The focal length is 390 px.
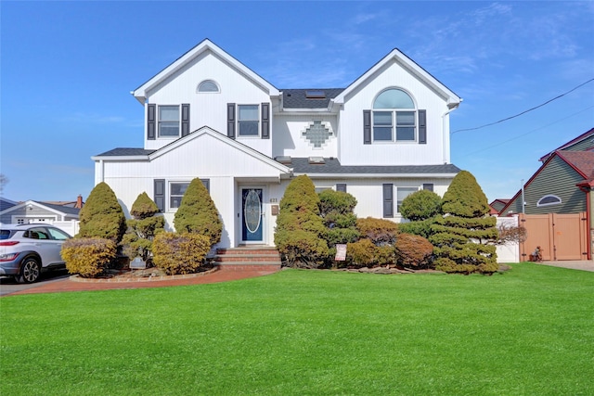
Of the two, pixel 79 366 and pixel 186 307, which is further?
pixel 186 307

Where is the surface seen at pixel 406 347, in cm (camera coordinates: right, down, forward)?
(138, 188, 491)

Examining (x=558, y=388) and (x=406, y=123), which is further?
(x=406, y=123)

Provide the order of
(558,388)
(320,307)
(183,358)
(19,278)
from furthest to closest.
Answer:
(19,278) → (320,307) → (183,358) → (558,388)

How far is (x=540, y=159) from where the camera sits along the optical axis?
27484mm

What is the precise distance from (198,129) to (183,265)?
551cm

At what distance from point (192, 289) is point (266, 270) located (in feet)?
11.9

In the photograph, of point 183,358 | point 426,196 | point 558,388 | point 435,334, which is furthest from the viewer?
point 426,196

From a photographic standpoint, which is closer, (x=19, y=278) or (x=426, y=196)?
(x=19, y=278)

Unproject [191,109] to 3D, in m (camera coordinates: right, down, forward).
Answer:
(-4.38, -3.66, 16.25)

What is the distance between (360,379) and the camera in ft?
13.0

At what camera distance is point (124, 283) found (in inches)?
422

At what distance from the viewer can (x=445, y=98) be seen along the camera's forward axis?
1645 centimetres

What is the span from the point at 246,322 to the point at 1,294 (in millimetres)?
7173

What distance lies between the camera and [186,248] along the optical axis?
38.5 feet

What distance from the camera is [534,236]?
16172 mm

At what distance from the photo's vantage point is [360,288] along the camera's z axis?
9281 mm

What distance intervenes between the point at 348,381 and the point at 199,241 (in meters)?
8.95

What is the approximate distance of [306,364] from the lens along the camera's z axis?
4.38 meters

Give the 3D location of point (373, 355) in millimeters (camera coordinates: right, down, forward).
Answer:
(903, 1861, 4613)

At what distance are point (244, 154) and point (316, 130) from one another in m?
4.49

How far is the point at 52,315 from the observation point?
22.4 feet

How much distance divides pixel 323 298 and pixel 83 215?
9347 mm
